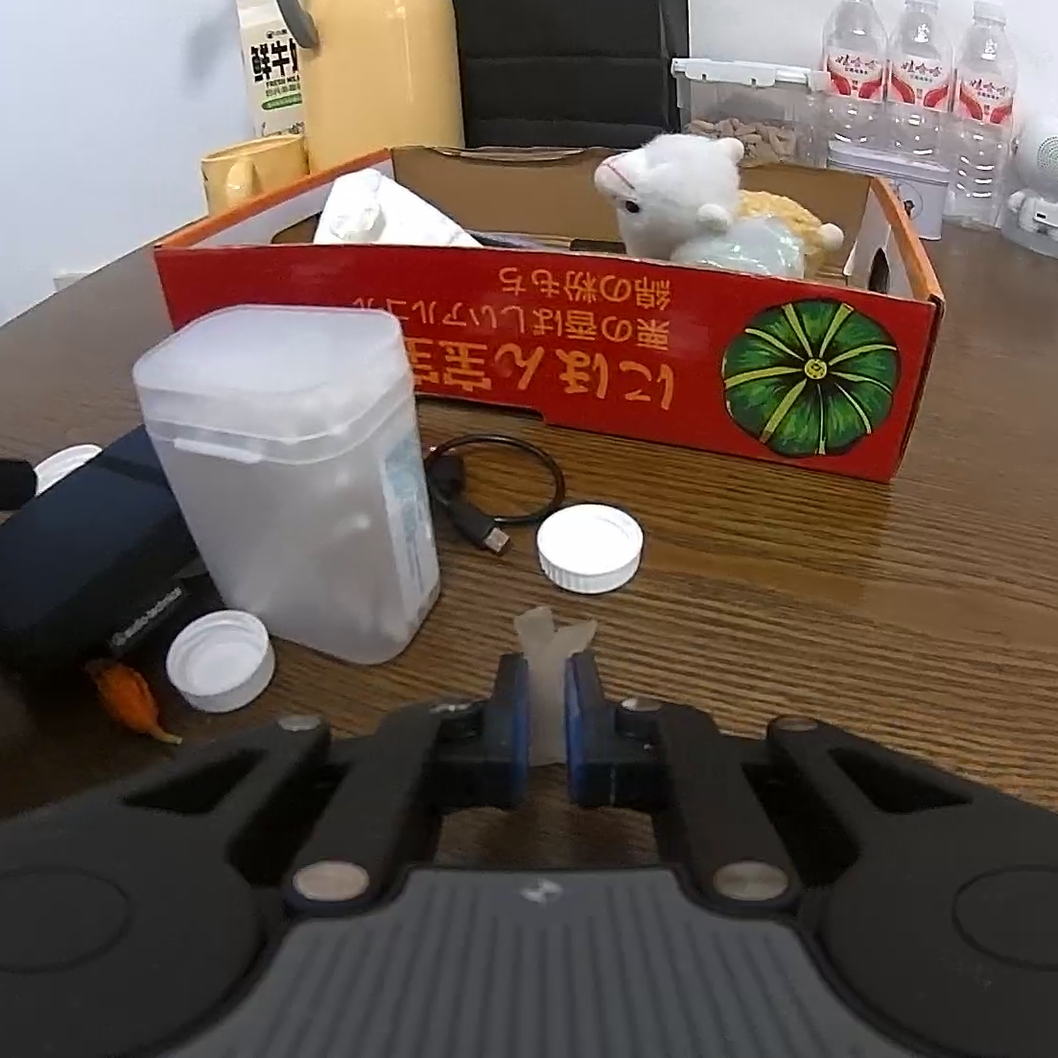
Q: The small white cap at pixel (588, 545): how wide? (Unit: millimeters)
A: 29 mm
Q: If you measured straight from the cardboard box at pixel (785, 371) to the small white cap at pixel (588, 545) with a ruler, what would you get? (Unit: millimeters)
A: 88 mm
